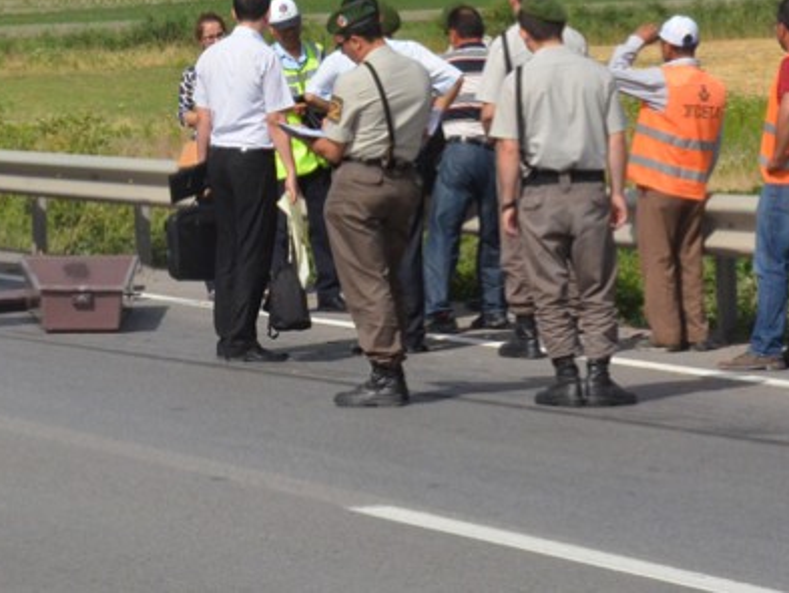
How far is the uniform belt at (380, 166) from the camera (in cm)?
1128.9
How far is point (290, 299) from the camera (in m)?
13.188
